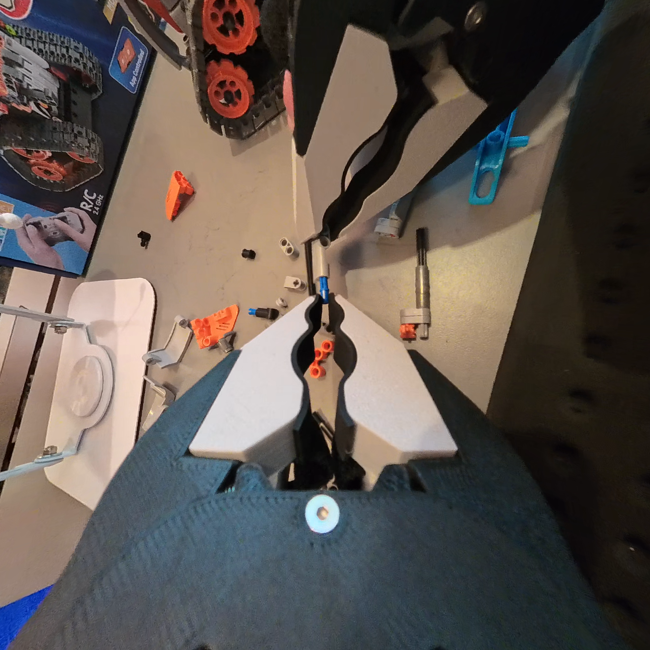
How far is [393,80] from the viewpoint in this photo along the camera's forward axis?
0.291 ft

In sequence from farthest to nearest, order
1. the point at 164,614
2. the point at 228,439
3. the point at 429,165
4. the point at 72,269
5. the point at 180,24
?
the point at 72,269, the point at 180,24, the point at 429,165, the point at 228,439, the point at 164,614

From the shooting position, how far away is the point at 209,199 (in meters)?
0.246

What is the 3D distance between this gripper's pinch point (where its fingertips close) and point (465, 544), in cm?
12.0

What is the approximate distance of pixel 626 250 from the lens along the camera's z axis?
4.03 inches

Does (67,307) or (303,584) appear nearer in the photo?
(303,584)

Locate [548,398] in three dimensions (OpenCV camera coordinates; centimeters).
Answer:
(8.8, 2.9, 10.8)

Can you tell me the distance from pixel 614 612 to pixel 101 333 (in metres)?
0.402

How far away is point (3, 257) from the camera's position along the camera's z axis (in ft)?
0.901

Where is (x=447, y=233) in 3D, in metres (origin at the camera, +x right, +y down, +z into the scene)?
(0.068, -0.051, 0.152)

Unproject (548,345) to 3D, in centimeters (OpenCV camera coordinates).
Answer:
(9.1, 0.8, 11.1)

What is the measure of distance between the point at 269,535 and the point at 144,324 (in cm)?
27.1

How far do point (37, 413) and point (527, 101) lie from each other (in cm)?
55.8

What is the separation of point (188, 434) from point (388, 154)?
13.2 centimetres

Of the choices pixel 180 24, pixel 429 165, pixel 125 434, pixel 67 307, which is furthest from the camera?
pixel 67 307

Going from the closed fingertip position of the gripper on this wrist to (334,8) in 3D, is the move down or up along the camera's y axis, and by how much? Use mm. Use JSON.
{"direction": "up", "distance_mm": 67}

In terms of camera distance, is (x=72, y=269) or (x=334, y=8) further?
(x=72, y=269)

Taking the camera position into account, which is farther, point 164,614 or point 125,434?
point 125,434

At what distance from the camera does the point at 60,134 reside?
0.277 m

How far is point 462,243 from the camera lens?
147 mm

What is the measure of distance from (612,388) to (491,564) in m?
0.098

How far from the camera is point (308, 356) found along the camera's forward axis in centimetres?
10.6

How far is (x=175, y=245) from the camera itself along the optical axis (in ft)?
0.851

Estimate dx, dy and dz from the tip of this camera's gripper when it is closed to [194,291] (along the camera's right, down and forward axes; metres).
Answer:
(-0.115, -0.014, 0.088)

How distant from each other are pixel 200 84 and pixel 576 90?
0.227 metres

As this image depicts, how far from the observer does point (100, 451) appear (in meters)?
0.266

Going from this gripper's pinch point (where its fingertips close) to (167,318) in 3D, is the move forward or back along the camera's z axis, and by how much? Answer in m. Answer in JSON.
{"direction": "forward", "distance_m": 0.100}
